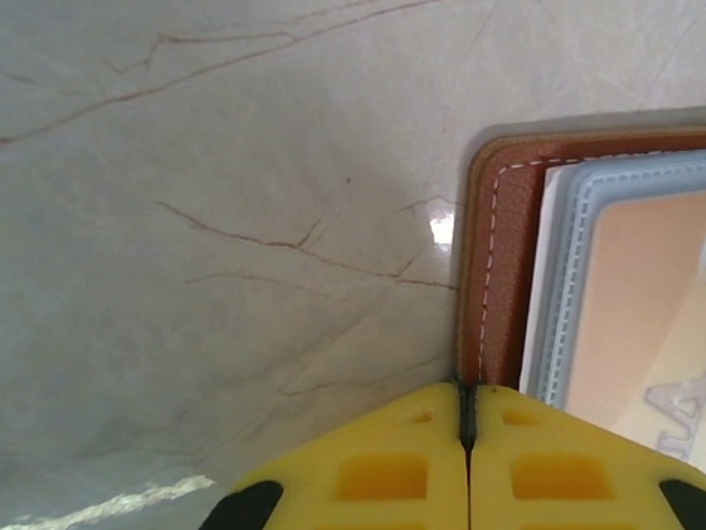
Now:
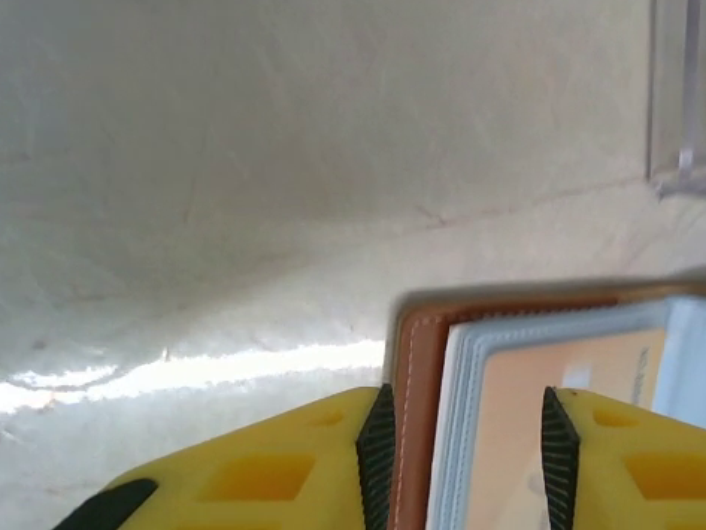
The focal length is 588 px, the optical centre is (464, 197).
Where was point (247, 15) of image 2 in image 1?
out of view
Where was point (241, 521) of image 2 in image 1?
on the gripper
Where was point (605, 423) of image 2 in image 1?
on the gripper
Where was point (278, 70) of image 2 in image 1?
out of view
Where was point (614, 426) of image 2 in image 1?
on the gripper
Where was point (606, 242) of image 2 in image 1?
out of view
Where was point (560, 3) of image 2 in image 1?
out of view
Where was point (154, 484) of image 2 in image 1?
on the gripper
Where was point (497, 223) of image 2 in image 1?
out of view
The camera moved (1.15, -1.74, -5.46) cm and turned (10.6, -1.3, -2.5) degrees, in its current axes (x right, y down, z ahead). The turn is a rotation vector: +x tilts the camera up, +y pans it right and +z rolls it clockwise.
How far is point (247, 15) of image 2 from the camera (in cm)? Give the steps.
Match in image 1: out of view, so can't triangulate
Estimated depth: about 10.1 cm
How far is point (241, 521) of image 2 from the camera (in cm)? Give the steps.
Match in image 1: it moves with the camera, so can't triangulate
Estimated depth: about 5.6 cm
